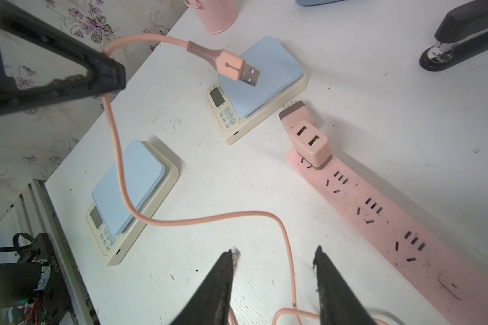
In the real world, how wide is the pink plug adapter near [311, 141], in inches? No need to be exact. Roughly 1 in
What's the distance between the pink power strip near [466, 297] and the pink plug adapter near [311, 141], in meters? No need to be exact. Roughly 0.17 m
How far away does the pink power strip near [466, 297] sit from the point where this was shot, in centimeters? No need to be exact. Roughly 15 cm
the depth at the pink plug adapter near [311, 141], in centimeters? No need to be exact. Roughly 20 cm
